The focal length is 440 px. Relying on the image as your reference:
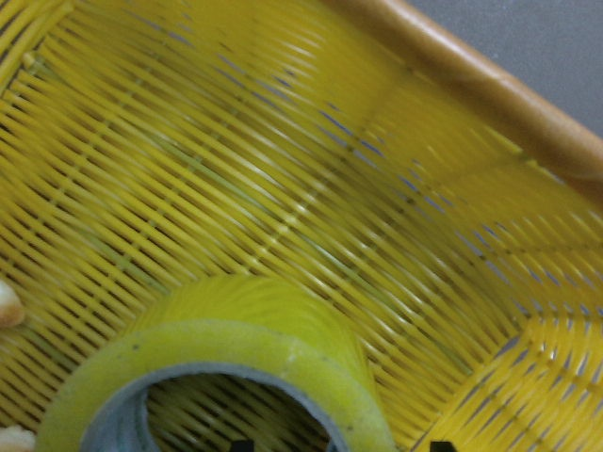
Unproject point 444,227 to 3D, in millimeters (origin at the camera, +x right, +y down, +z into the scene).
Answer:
(53, 1, 162)

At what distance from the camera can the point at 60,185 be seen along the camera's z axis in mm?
167

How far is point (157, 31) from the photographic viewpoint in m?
0.158

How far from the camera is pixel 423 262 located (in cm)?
16.7

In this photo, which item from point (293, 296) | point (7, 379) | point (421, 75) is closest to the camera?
point (421, 75)

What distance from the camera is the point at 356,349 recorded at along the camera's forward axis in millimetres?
152

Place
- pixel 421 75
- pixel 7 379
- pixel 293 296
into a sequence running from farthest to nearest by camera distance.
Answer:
pixel 7 379, pixel 293 296, pixel 421 75

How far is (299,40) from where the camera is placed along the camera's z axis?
0.126 m

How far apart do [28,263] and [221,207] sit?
79mm

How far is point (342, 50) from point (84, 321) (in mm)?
140

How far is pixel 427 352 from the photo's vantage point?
17.0 centimetres

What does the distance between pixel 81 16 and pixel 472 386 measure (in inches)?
8.00

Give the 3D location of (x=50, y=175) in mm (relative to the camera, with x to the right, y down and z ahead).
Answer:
(-97, -19, 167)

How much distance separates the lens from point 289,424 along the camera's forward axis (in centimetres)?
17.4

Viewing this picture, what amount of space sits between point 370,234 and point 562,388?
3.29 inches

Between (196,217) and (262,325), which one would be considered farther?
(196,217)

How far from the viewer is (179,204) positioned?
0.167m

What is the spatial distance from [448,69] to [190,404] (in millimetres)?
152

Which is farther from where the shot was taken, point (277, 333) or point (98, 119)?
point (98, 119)

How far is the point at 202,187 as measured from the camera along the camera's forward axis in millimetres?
166

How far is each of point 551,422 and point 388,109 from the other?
117 mm

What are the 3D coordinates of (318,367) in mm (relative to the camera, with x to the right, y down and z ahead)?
(4, 39, 120)

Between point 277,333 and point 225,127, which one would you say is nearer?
point 277,333
